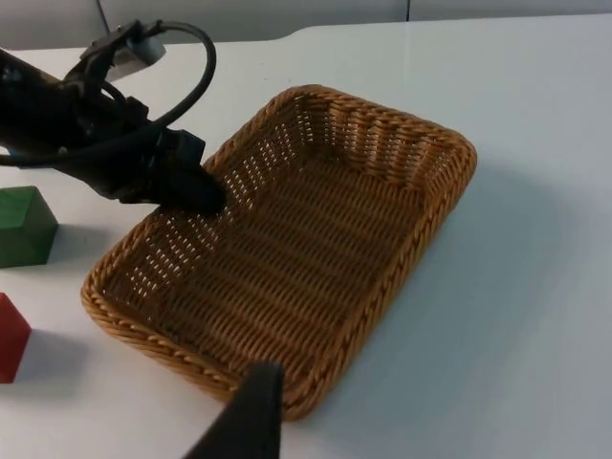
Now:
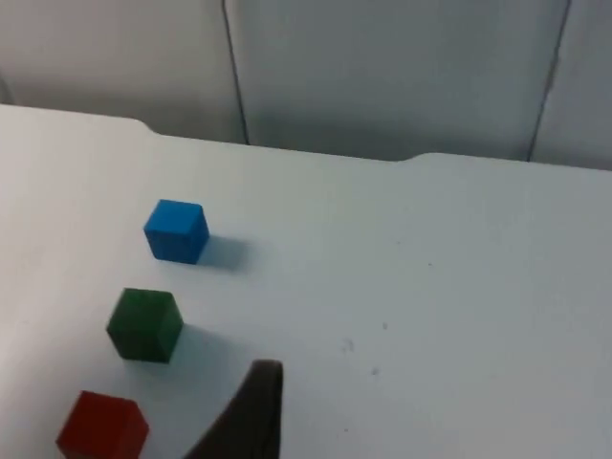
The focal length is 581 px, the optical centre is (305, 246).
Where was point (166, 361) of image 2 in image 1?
[42, 263]
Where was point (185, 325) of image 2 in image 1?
[60, 226]
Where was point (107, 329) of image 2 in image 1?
out of view
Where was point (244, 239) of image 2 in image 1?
hidden
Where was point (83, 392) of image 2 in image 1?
out of view
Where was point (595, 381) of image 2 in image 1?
[493, 200]
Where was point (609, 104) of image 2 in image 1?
out of view
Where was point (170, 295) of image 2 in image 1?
[34, 188]
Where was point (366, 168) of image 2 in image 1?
[242, 50]
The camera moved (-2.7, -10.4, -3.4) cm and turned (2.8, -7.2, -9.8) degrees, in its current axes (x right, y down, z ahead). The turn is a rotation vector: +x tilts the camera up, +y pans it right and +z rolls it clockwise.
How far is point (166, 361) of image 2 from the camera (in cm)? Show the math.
Match in image 1: (42, 263)
Lens distortion: small
With the camera's turn undone = (42, 263) rotated by (-2.8, 7.2, 9.8) degrees = (124, 253)
Disparity in y = 253 - 361 = -108 px
Pixels from centre = 253 - 246 = 7 px
Depth = (focal length × move down - pixels from centre × move ahead) / disparity = (581 × (-10.4) - 7 × (-3.4)) / (-108) = (-6042.4 - (-23.8)) / (-108) = -6018.6 / (-108) = 55.7 cm
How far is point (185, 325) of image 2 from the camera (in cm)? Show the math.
Match in image 1: (60, 226)
Lens distortion: small
With the camera's turn undone = (60, 226) rotated by (-2.8, 7.2, 9.8) degrees = (146, 221)
Disparity in y = 221 - 325 = -104 px
Pixels from centre = 221 - 246 = -25 px
Depth = (focal length × move down - pixels from centre × move ahead) / disparity = (581 × (-10.4) - (-25) × (-3.4)) / (-104) = (-6042.4 - 85) / (-104) = -6127.4 / (-104) = 58.9 cm
